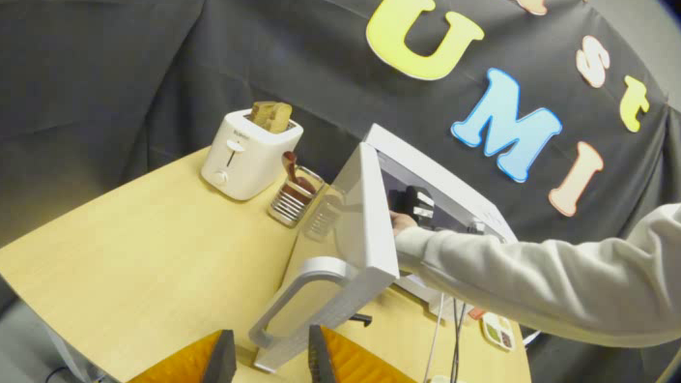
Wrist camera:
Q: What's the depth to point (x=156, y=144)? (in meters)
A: Point (x=156, y=144) sits about 0.963 meters away.
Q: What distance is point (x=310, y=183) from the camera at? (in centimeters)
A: 64.2 centimeters, roughly.
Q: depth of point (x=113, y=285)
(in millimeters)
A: Estimated at 291 millimeters.
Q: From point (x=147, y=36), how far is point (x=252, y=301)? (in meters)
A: Best guess: 0.825 meters.
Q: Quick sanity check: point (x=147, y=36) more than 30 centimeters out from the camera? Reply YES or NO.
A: YES
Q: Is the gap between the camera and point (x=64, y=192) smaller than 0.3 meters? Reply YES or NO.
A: NO
